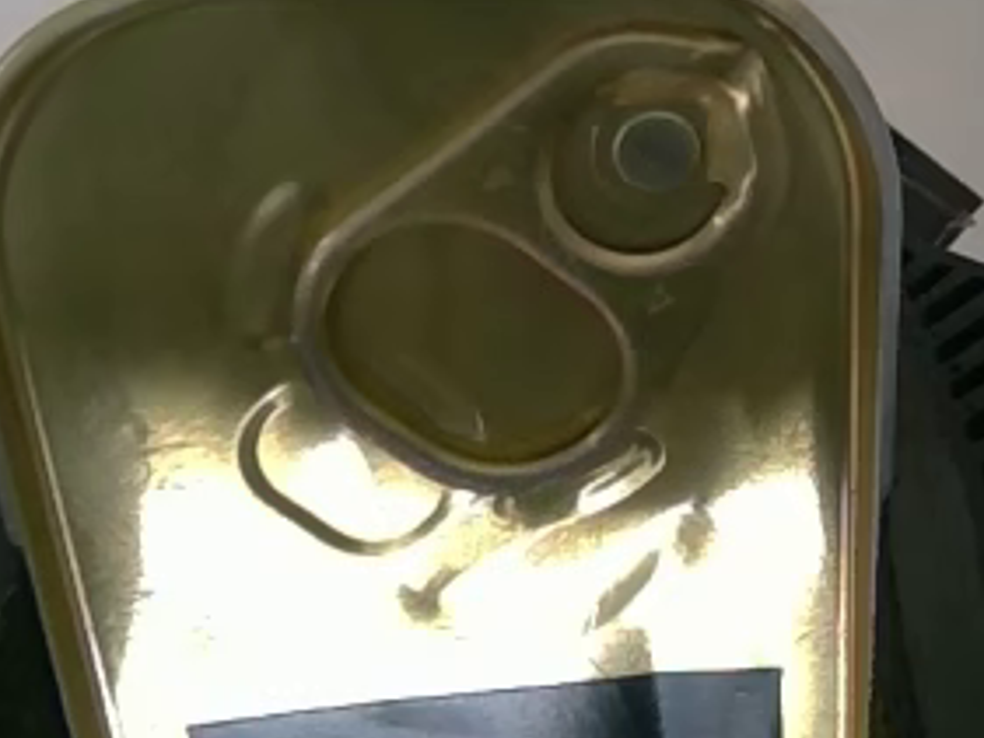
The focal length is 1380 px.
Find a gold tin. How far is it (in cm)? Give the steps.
Pixel: (421, 302)
Edges: (1, 479), (877, 479)
Apparent span = 877 - 1 = 876 px
Actual span ~ 5.2 cm
Depth = focal length * actual span / apparent span = 1380 * 5.2 / 876 = 8.2 cm
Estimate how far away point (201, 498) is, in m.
0.08
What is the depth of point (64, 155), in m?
0.08
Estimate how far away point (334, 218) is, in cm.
7.8
